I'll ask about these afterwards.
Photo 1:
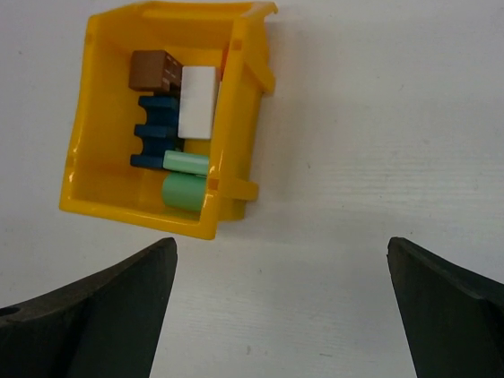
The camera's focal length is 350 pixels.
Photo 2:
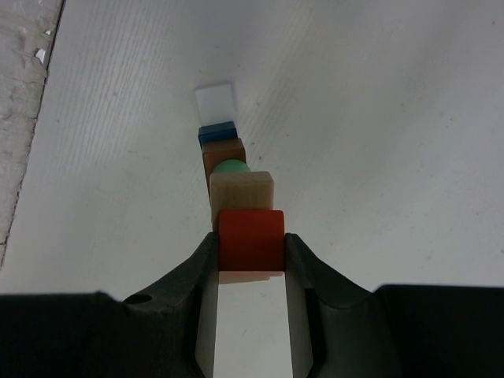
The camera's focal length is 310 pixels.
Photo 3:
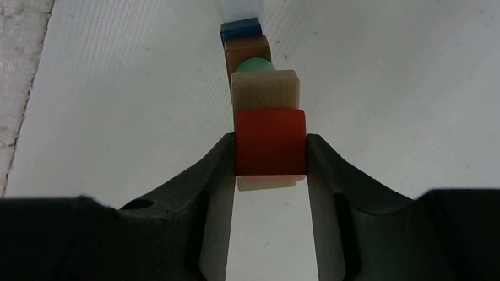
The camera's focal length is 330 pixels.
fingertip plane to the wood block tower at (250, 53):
7.7 cm
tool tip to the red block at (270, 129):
0.7 cm
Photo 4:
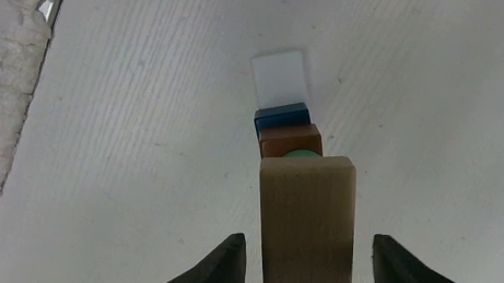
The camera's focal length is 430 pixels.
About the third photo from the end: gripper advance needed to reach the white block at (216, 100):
14.9 cm
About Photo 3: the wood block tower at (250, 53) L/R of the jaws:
left
